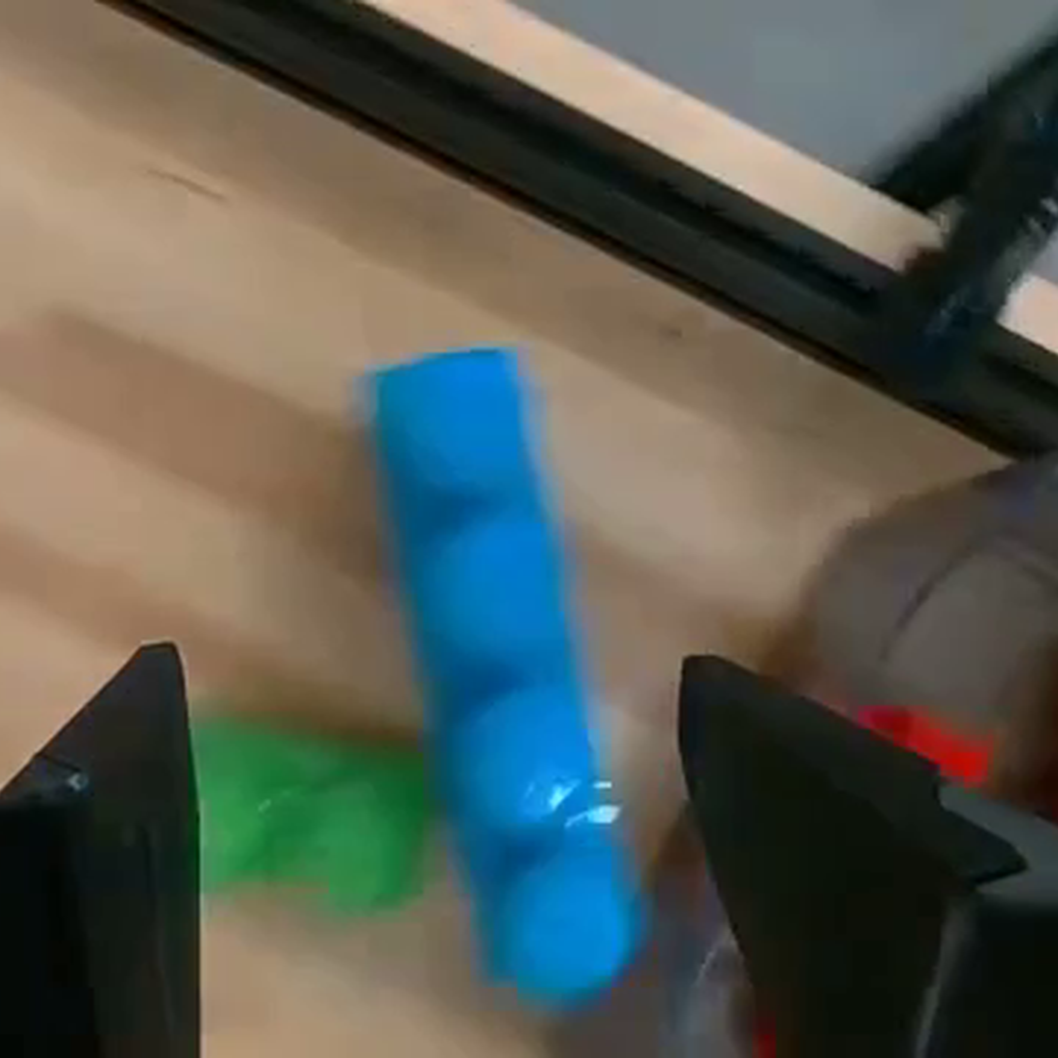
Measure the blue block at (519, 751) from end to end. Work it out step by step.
True size ~ 12.1 cm
Edges: (432, 356), (574, 999)
Apparent size = sqrt((574 - 432)**2 + (999 - 356)**2) = 658 px
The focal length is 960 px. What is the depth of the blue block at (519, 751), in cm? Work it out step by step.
Distance = focal length * true size / apparent size = 960 * 12.1 / 658 = 17.7 cm
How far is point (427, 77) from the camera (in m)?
0.226
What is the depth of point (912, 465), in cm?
23.4
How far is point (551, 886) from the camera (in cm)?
17.4
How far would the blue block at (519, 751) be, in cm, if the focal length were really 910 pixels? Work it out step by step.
Distance = focal length * true size / apparent size = 910 * 12.1 / 658 = 16.7 cm
